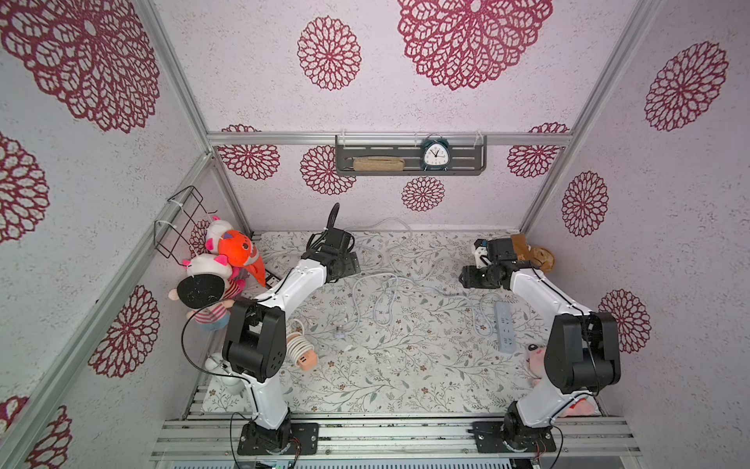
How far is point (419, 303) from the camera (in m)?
1.020
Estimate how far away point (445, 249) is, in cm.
118.7
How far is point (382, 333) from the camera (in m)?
0.951
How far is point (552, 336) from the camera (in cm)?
50.4
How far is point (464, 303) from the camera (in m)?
1.017
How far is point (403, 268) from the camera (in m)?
1.123
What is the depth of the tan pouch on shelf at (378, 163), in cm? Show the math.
Opposite edges: (352, 163), (405, 163)
Actual size: about 16.4 cm
Apparent size = 405 - 352 = 53 px
Focal length: about 290 px
Depth = focal length * actual size / apparent size = 290 * 16.4 / 53 = 89.7 cm
